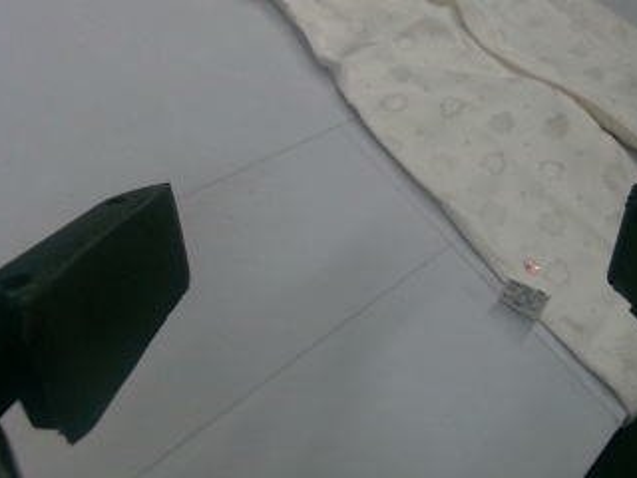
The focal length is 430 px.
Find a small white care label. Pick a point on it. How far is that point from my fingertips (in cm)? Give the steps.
Where the fingertips would meet: at (387, 220), depth ≈ 10.8 cm
Small white care label: at (528, 299), depth ≈ 19.3 cm
Forward = object depth - fingertip depth = 19.3 - 10.8 = 8.5 cm
Right of the fingertips ≈ 6.7 cm
Down from the fingertips ≈ 3.2 cm
Total distance = √(forward² + right² + down²) = √(8.5² + 6.7² + 3.2²) = 11.3 cm
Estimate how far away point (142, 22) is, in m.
0.26
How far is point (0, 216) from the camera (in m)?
0.18
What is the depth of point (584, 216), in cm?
23.9
